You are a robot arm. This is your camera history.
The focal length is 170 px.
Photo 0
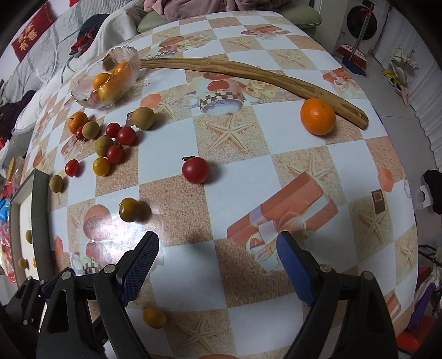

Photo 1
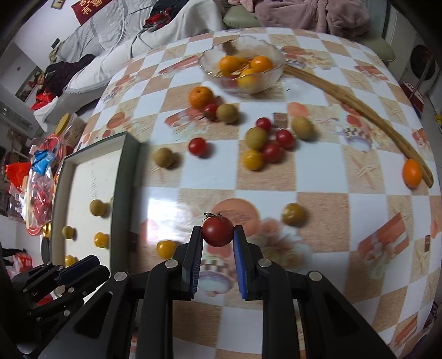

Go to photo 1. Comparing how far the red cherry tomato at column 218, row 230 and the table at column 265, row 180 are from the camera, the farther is the table.
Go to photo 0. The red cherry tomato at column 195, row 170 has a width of 23 millimeters.
